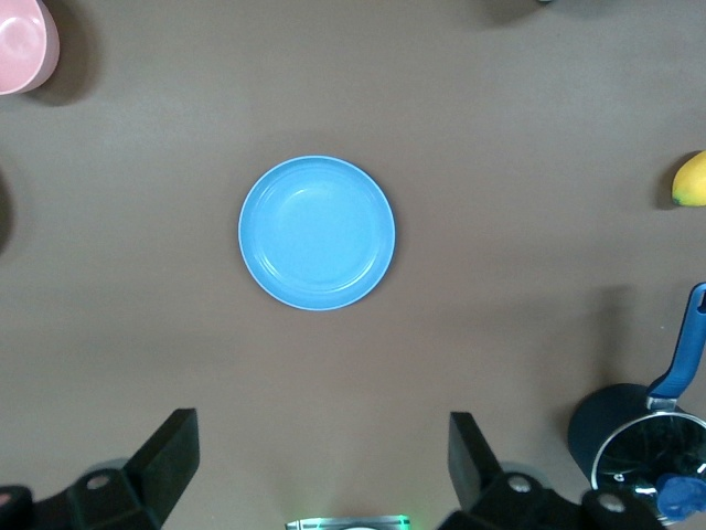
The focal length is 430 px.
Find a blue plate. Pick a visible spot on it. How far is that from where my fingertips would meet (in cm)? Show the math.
Where the fingertips would meet: pixel (327, 422), depth ≈ 16.4 cm
Blue plate: pixel (317, 223), depth ≈ 55.2 cm
Ahead = object depth - fingertip depth = 55.2 - 16.4 = 38.8 cm
Right of the fingertips ≈ -3.9 cm
Down from the fingertips ≈ -11.5 cm
Total distance = √(ahead² + right² + down²) = √(38.8² + (-3.9)² + (-11.5)²) = 40.7 cm
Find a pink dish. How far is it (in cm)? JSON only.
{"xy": [28, 28], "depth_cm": 49.8}
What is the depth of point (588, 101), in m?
0.516
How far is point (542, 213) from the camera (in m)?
0.549
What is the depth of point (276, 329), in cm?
59.2
